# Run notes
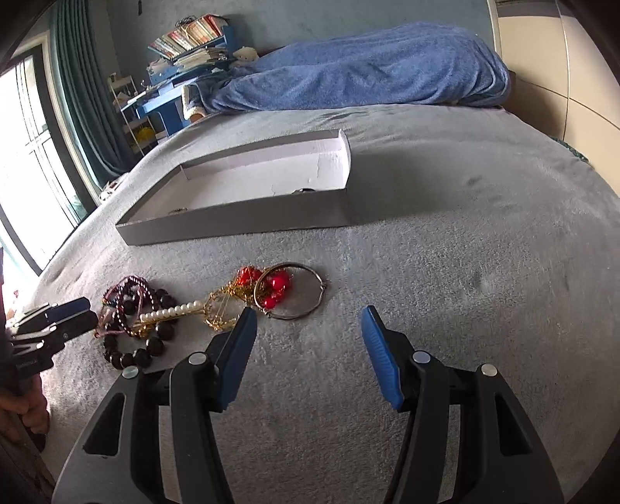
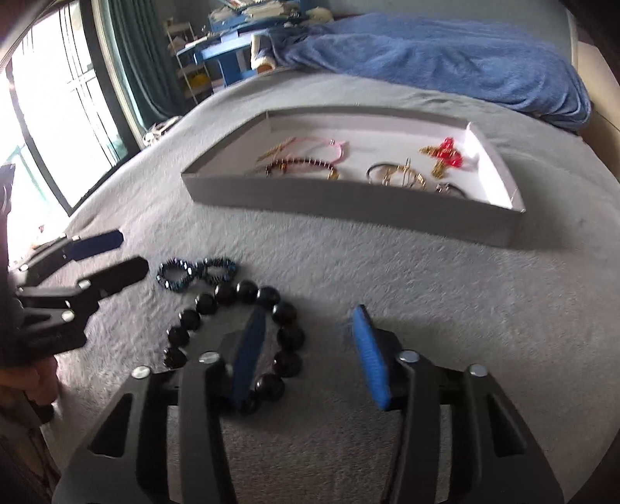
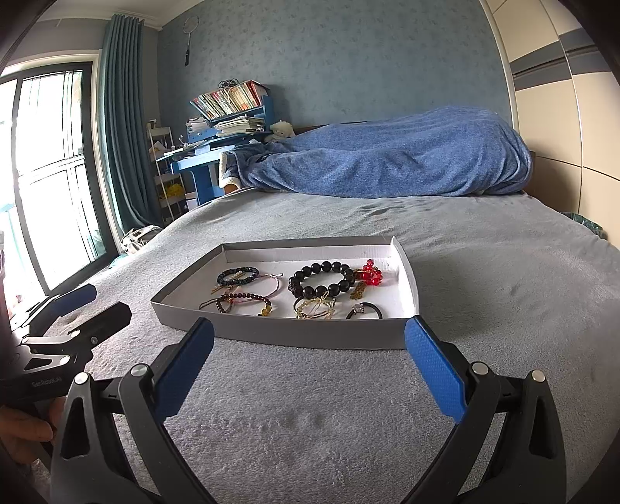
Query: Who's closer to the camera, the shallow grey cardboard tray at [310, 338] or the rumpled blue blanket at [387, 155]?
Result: the shallow grey cardboard tray
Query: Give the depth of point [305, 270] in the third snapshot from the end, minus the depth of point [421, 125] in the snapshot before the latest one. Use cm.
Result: -7.1 cm
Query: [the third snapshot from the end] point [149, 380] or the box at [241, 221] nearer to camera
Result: point [149, 380]
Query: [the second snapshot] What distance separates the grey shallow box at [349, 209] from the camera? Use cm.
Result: 16.6 cm
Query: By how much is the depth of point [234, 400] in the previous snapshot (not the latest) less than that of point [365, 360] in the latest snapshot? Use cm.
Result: 12.4 cm
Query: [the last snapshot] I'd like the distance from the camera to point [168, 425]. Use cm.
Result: 12.9 cm
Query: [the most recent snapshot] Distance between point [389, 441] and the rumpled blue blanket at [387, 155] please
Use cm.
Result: 92.6 cm
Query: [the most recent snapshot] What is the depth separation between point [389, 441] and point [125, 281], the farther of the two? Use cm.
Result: 26.2 cm
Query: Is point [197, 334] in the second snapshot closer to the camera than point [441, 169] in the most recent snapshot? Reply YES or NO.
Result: YES
